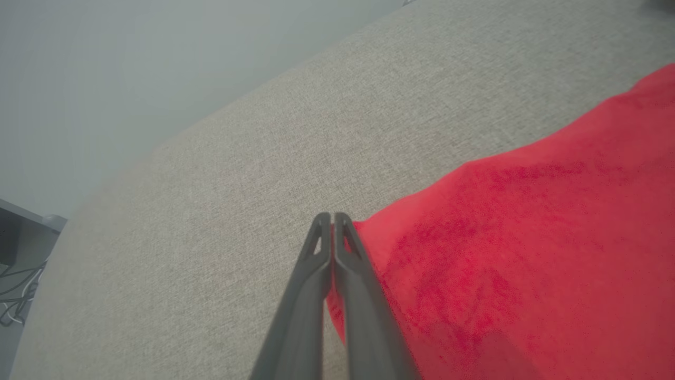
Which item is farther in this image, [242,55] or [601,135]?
[242,55]

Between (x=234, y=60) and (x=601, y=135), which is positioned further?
(x=234, y=60)

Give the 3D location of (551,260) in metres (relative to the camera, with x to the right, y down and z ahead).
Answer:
(0.083, 0.024, 0.097)

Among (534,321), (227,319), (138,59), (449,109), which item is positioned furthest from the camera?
(138,59)

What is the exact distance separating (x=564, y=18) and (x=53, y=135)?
74.4cm

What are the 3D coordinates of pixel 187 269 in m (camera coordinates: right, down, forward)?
(-0.097, 0.046, 0.167)

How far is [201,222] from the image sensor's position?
7.26 inches

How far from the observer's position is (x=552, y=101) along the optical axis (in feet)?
0.456

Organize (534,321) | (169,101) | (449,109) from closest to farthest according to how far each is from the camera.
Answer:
(534,321)
(449,109)
(169,101)

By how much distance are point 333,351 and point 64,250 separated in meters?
0.311

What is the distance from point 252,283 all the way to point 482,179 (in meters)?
0.130

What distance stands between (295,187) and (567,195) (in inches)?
5.52

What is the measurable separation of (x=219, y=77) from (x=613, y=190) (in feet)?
1.855

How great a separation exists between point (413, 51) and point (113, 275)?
296mm

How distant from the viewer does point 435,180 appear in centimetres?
13.9

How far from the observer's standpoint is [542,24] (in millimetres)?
173

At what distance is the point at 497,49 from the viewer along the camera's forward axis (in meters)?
0.174

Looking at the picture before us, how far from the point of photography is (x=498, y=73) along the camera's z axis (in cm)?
16.2

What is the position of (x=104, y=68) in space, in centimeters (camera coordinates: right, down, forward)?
(-38.9, -22.0, 41.3)

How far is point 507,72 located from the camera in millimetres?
160

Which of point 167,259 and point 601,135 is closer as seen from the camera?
point 601,135

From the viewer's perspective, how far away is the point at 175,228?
19.2 cm

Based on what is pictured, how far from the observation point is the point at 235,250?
160 mm
